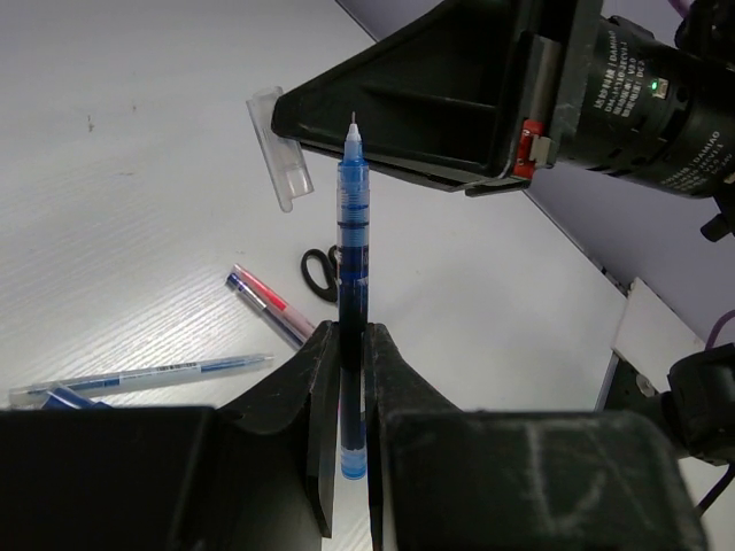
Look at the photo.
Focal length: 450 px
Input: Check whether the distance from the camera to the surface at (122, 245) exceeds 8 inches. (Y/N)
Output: Y
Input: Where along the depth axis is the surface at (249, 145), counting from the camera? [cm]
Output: 43.2 centimeters
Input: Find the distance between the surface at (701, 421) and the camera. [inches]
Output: 15.0 inches
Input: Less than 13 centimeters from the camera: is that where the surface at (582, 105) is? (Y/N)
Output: N
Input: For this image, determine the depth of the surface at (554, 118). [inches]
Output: 6.0 inches
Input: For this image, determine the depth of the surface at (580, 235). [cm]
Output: 70.5 centimeters
